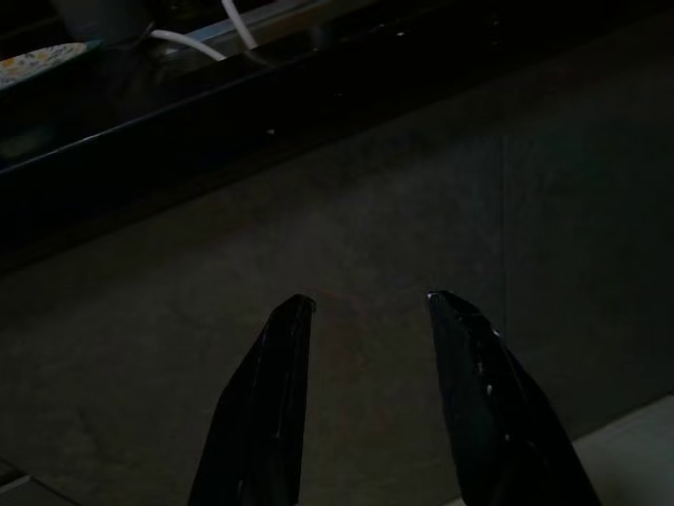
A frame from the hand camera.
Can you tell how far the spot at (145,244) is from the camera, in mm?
290 millimeters.
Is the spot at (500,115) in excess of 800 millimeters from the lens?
Nope.
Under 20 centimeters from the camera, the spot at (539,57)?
Nope.
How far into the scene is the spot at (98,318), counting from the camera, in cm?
30.8 centimeters.
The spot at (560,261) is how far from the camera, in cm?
45.9 centimeters.
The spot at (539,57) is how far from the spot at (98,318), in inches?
14.9 inches.
